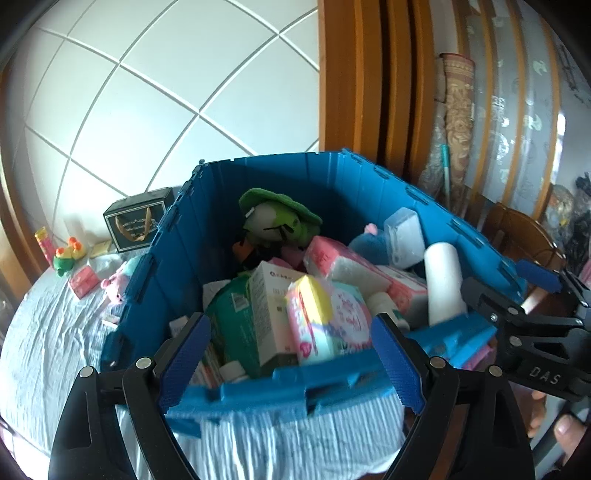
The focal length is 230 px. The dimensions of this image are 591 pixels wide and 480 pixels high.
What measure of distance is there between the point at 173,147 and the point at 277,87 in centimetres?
43.5

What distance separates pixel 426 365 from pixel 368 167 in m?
0.470

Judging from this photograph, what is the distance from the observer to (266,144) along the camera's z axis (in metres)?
0.780

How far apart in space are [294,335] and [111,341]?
0.476 feet

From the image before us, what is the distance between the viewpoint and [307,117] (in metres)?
0.752

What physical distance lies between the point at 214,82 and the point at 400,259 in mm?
785

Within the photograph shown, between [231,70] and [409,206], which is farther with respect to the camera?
[231,70]

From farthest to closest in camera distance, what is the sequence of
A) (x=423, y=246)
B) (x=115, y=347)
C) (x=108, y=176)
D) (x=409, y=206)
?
(x=108, y=176) > (x=409, y=206) > (x=423, y=246) > (x=115, y=347)

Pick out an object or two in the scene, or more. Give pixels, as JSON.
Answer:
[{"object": "striped cloth", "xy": [55, 332]}]

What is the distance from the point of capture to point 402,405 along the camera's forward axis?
0.314 meters

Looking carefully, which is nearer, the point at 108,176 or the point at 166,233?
the point at 166,233

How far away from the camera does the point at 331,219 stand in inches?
26.41

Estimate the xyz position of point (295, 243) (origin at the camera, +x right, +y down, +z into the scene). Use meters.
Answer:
(0.010, -0.019, 0.514)

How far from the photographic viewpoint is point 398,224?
1.129 feet

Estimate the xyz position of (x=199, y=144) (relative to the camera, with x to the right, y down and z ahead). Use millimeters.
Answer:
(-332, -390, 710)

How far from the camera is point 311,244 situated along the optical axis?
1.097 ft

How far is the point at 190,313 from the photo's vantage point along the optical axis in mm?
256

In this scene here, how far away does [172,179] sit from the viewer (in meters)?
0.751
